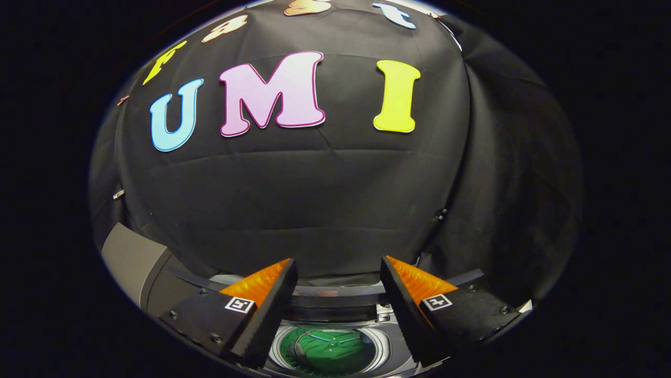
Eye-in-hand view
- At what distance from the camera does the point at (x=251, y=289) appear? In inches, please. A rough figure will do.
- That's 3 in.
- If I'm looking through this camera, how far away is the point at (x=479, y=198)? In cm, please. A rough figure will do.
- Estimated at 56 cm.
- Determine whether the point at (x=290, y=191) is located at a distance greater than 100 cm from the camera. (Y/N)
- N
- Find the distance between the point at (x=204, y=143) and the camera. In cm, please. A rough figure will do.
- Its depth is about 44 cm.
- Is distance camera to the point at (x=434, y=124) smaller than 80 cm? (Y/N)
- Y
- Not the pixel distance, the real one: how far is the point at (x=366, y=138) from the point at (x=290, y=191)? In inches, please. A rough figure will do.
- Straight line: 13 in.
